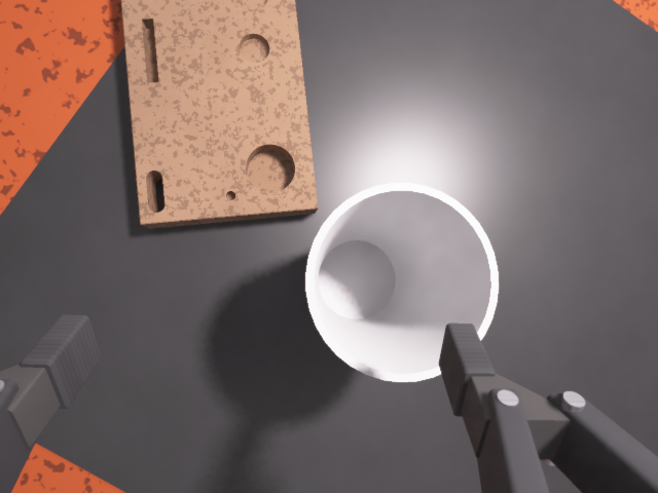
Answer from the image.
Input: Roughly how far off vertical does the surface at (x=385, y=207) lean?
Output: 7°
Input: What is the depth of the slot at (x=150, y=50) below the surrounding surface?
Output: 0.9 cm
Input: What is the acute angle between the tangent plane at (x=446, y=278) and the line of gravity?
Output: 7°
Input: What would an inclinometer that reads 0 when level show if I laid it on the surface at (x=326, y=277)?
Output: 0°
